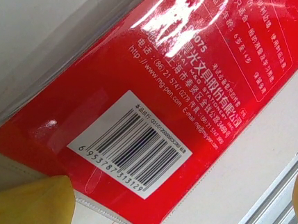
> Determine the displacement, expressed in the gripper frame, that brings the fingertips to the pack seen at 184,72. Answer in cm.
right by 0.1; up by 3.5; forward by 1.9
